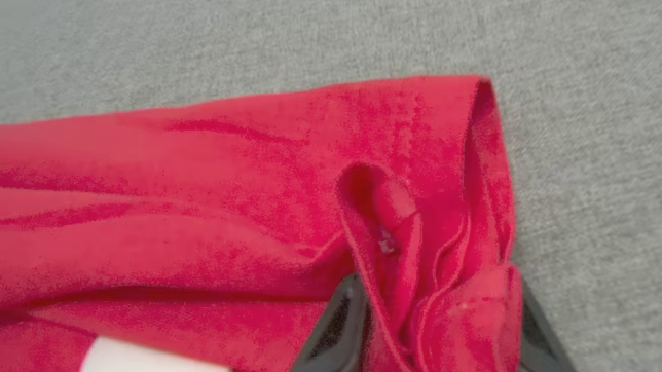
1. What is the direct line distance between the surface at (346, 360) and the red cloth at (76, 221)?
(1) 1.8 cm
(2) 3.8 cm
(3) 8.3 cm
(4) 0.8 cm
3
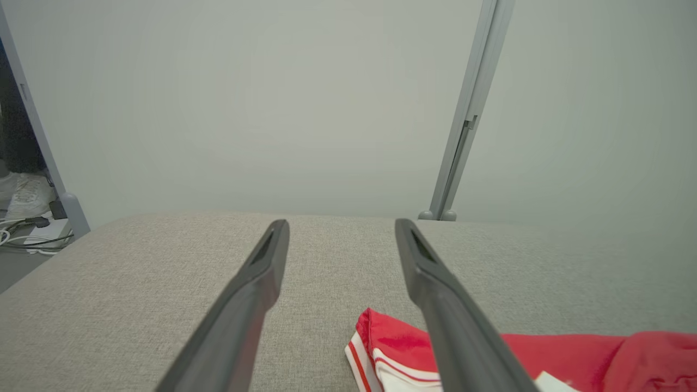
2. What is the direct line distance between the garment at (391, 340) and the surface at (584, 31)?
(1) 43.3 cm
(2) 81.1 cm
2
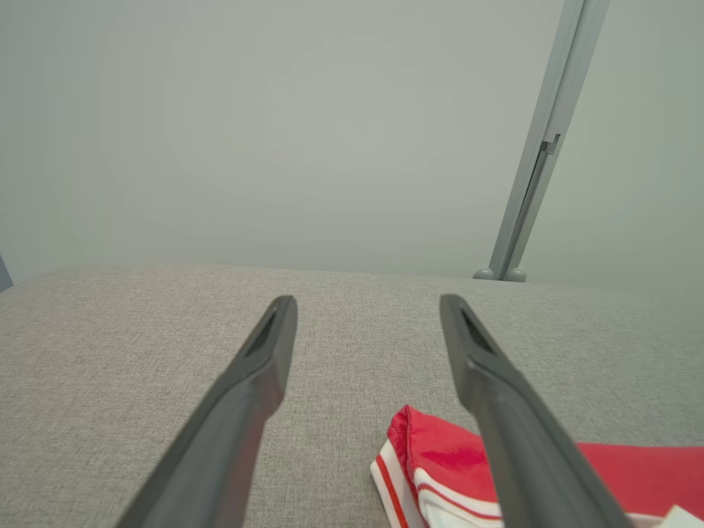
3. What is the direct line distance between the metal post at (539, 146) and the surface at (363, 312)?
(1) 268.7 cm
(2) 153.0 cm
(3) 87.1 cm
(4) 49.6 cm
4
